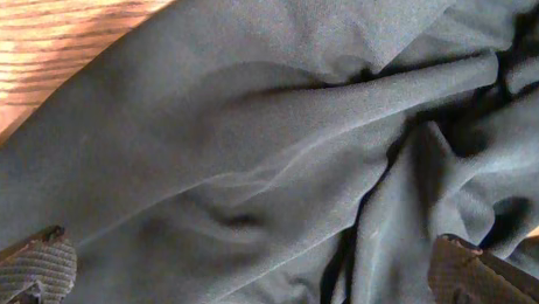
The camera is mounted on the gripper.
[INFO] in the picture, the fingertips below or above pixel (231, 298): above
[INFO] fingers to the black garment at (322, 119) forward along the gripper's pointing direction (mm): 87
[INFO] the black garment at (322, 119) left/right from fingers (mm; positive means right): 34
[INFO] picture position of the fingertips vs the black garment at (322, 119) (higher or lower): lower
